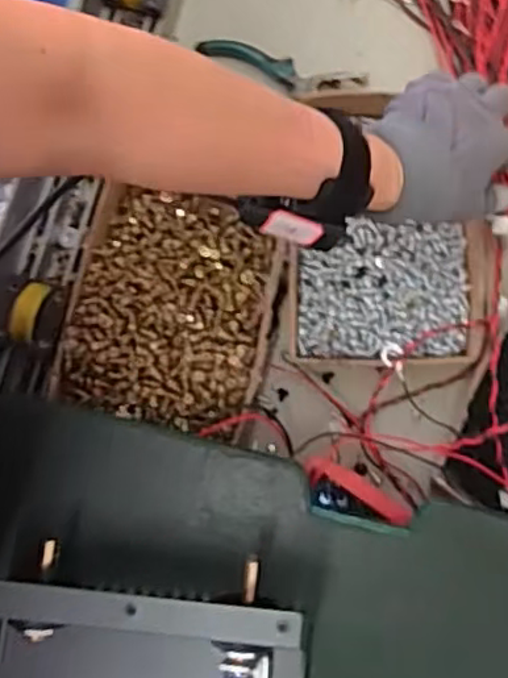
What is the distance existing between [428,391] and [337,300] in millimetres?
104

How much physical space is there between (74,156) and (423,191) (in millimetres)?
226

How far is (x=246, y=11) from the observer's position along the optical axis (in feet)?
2.124

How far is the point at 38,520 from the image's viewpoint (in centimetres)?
53.6

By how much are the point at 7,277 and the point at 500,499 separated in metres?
0.415

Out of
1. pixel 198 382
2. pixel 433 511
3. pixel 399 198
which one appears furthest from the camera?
pixel 198 382

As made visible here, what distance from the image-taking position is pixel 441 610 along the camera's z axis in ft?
1.736

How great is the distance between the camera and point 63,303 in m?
0.595

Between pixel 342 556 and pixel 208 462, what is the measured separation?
110mm

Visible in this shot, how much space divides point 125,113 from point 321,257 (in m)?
0.302

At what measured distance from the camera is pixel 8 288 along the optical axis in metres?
0.609

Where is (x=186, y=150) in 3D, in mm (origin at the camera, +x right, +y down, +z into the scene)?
(-34, -93, 363)

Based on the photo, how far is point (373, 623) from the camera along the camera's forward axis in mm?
539

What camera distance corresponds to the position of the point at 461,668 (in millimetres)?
534

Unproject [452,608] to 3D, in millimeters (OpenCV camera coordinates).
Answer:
(134, 176, 528)

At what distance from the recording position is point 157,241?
0.608m

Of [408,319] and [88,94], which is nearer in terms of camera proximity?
[88,94]

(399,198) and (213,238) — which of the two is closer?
(399,198)

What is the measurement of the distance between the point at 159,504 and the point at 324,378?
0.542 feet

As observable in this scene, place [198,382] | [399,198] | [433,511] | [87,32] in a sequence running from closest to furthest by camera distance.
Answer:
[87,32] → [399,198] → [433,511] → [198,382]

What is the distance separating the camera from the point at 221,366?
0.592 metres

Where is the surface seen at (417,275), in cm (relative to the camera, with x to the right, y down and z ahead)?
(13.4, -5.2, 60.0)

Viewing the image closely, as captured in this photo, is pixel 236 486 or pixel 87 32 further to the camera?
pixel 236 486
